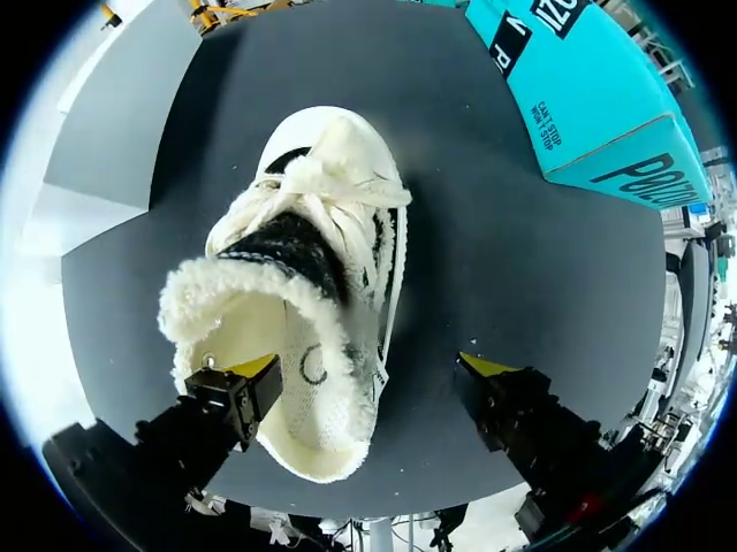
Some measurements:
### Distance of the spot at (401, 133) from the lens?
Its depth is about 6.7in.

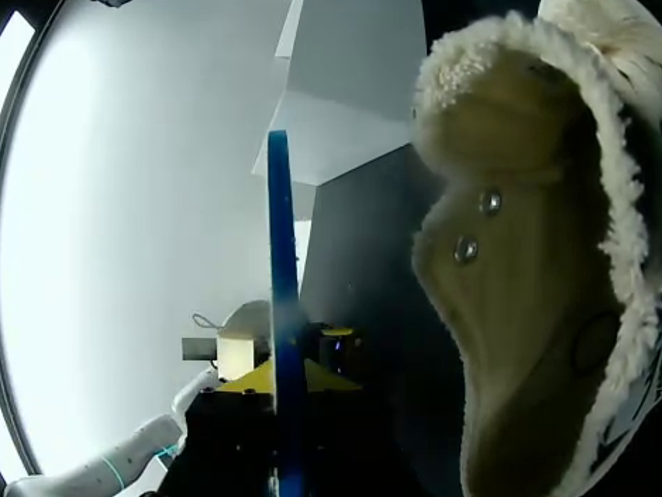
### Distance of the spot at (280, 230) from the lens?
Its depth is about 4.0in.

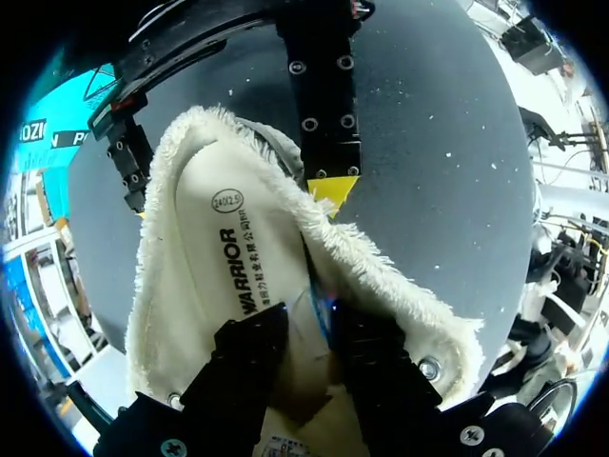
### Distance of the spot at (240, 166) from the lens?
Its depth is about 3.6in.

